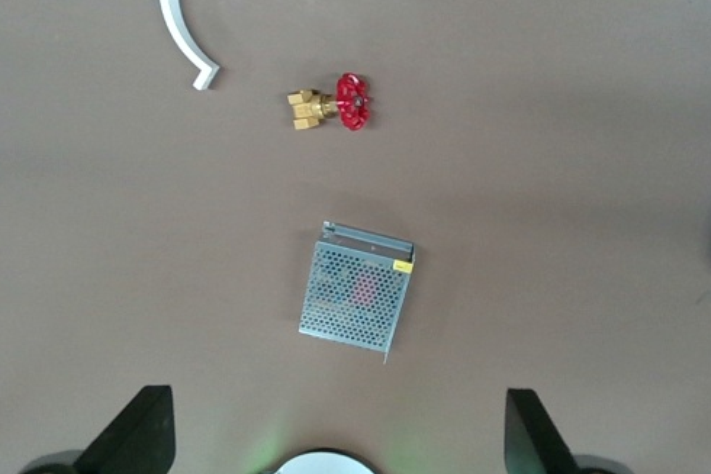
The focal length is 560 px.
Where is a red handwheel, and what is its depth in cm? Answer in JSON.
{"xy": [351, 99], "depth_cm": 50.3}
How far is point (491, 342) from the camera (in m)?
0.62
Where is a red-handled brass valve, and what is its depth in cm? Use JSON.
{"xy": [314, 106], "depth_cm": 52.4}
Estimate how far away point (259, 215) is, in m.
0.59
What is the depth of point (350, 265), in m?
0.56
